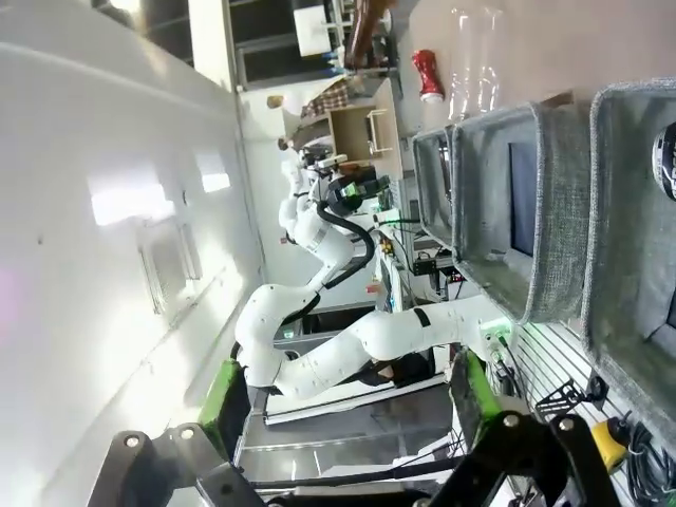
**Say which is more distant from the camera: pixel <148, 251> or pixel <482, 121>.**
Pixel <148, 251>.

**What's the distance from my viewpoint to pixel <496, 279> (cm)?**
Approx. 49 centimeters.

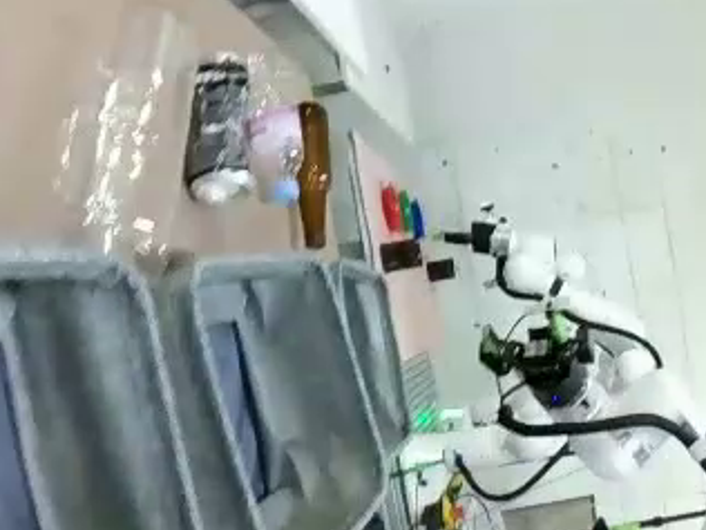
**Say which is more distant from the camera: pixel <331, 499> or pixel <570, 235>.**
Pixel <570, 235>.

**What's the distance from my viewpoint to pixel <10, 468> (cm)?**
Approx. 38 centimeters.

